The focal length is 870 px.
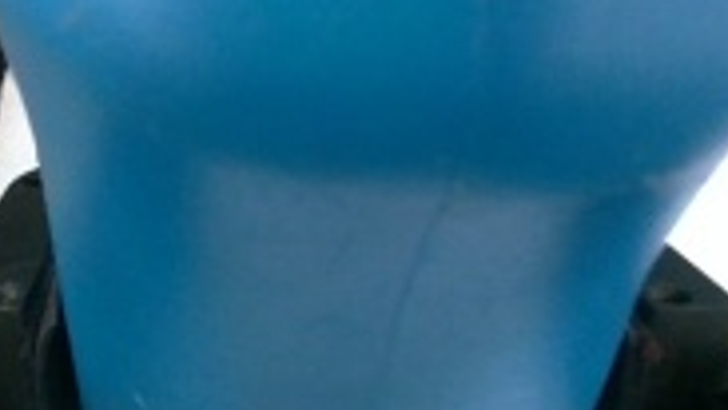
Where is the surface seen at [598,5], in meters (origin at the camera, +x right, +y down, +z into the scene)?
(0.011, -0.010, 0.044)

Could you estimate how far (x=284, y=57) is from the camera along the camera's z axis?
0.04m

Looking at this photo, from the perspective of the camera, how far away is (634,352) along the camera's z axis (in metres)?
0.08

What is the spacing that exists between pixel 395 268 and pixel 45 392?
3.9cm

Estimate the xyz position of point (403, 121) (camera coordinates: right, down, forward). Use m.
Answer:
(0.002, -0.004, 0.044)

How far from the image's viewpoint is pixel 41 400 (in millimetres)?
73

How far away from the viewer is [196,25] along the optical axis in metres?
0.04

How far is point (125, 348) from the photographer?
64 mm

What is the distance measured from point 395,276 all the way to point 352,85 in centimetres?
1.5

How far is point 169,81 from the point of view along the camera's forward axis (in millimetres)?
43

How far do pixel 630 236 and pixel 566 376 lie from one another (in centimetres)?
1.7

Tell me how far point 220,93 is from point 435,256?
0.056ft

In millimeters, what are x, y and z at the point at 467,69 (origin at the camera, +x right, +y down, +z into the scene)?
(5, -7, 43)

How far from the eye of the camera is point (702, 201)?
386 mm

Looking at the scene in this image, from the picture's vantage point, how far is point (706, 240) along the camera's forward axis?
1.216 feet

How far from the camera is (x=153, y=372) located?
0.06 meters
